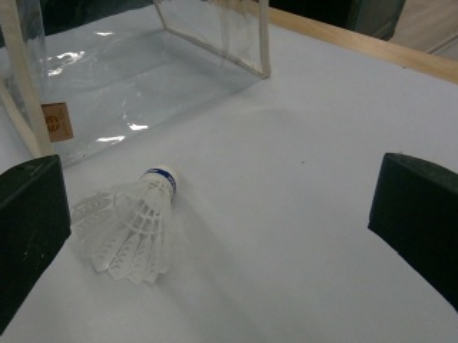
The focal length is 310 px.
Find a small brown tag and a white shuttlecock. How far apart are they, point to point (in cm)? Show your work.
Small brown tag: pixel (55, 110), depth ~ 22.9 cm
White shuttlecock: pixel (120, 217), depth ~ 21.9 cm
Difference in the image plane ~ 9.3 cm
Depth difference = 22.9 - 21.9 = 1.0 cm
Distance = sqrt(difference in the image plane**2 + depth difference**2) = sqrt(9.3**2 + 1.0**2) = 9.4 cm
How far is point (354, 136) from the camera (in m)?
0.266
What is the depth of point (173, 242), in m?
0.203
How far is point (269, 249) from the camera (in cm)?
19.6
